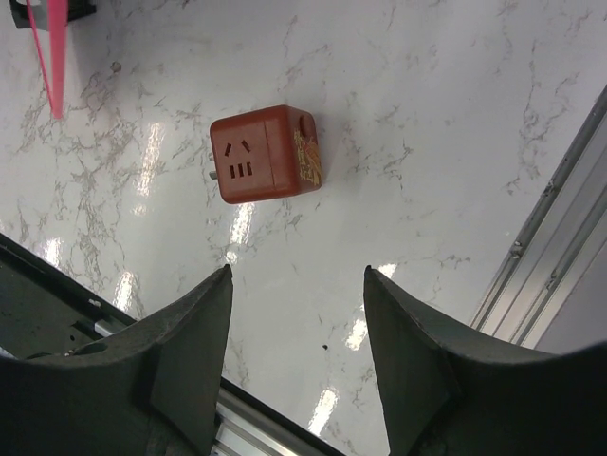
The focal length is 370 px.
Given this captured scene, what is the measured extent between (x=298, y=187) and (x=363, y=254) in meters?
0.08

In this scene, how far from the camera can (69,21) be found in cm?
33.9

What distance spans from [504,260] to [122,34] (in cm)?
36.0

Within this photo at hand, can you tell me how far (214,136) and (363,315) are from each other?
17.4cm

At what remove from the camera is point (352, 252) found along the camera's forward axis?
285mm

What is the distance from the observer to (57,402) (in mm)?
48

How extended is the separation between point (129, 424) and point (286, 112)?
194mm

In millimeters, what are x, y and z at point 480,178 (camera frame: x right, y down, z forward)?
(118, -34, 244)

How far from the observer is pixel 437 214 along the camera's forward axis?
25.8 cm

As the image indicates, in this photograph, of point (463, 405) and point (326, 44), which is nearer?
point (463, 405)

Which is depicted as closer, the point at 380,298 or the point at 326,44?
the point at 380,298

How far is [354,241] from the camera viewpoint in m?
0.28

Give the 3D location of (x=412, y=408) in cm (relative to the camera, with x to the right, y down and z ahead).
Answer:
(2.6, 4.2, 8.6)

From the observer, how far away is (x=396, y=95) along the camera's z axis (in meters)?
0.25

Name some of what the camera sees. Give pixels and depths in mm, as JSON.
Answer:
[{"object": "red cube adapter", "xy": [266, 155], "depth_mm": 233}]

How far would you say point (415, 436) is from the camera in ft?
0.28

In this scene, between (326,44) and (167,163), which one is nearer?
(326,44)

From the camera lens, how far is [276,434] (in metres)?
0.34
